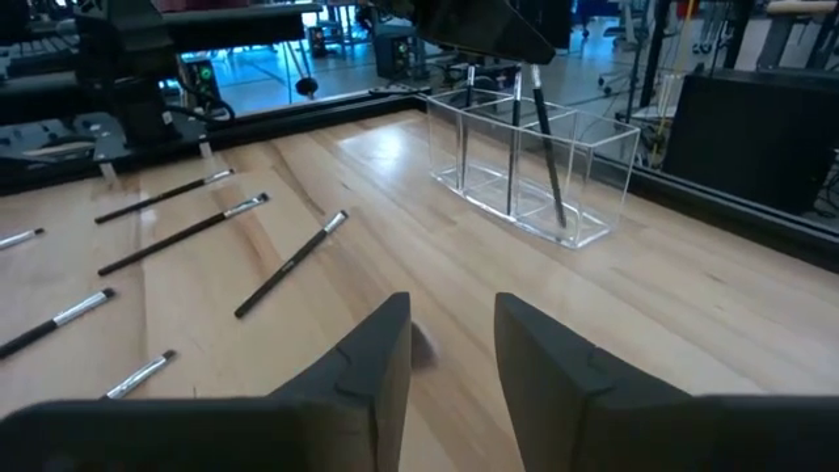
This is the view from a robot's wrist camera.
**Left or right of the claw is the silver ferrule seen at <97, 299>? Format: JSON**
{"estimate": "left"}

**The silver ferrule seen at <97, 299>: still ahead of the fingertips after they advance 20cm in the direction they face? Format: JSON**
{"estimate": false}

